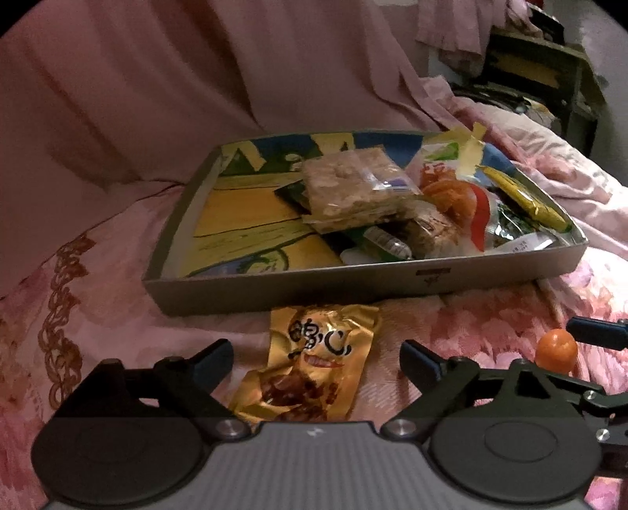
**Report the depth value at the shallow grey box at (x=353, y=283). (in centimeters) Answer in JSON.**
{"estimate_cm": 16.7}

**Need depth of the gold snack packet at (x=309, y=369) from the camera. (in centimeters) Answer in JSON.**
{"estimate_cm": 14.1}

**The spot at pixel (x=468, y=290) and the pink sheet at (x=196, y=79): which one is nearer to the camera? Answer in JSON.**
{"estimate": "spot at pixel (x=468, y=290)"}

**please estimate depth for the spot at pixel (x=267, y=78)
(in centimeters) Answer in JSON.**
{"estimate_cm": 37.4}

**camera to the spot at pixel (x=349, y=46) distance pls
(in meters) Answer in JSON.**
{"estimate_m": 0.376}

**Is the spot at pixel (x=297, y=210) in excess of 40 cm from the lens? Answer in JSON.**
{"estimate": false}

